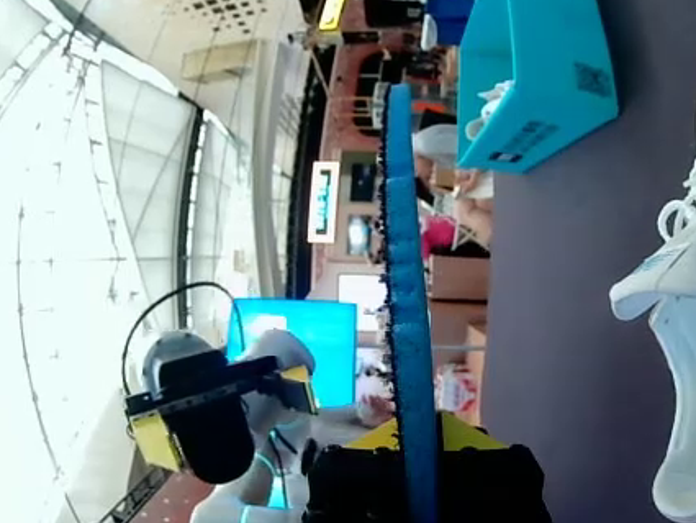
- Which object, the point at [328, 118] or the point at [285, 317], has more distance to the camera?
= point at [328, 118]
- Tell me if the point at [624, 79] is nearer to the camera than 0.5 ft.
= no
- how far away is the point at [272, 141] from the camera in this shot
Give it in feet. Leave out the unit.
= 20.1
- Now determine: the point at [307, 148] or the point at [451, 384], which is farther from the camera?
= point at [307, 148]
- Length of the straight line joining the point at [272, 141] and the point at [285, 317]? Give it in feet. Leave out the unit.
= 17.3
